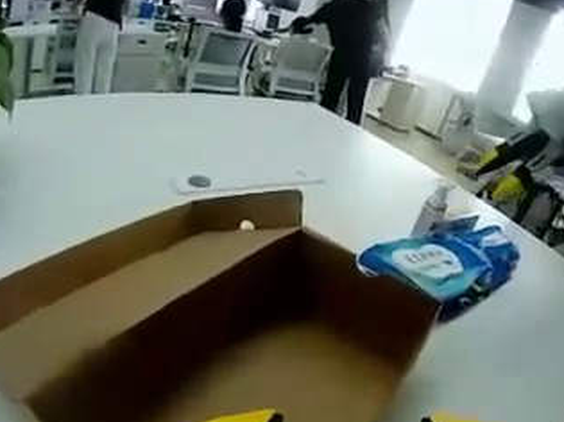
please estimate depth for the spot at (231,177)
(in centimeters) 64.3 cm.
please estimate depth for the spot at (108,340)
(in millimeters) The depth is 221 mm.
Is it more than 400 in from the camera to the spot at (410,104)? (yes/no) no
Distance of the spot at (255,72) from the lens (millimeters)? The depth is 3250 mm.
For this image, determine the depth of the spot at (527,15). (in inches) Its depth is about 135.0 in.
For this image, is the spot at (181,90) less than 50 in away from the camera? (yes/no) no
